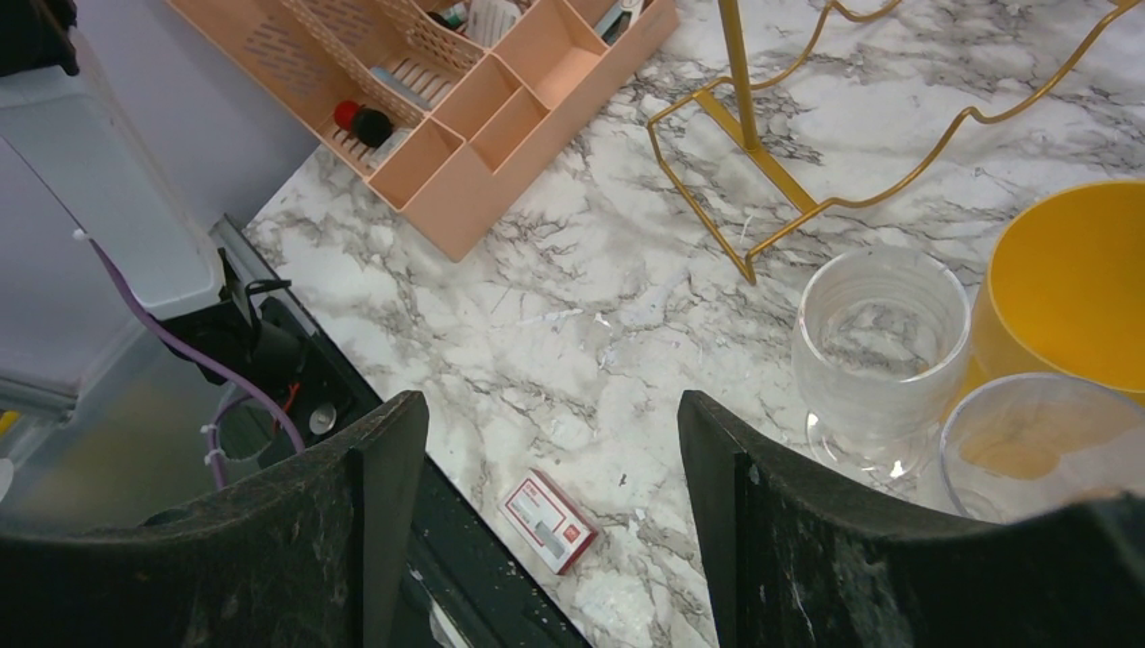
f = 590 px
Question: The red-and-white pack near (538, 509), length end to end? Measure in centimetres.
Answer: about 6.8 centimetres

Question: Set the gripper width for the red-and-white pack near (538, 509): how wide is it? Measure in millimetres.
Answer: about 41 millimetres

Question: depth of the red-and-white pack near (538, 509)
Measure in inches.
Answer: about 16.2 inches

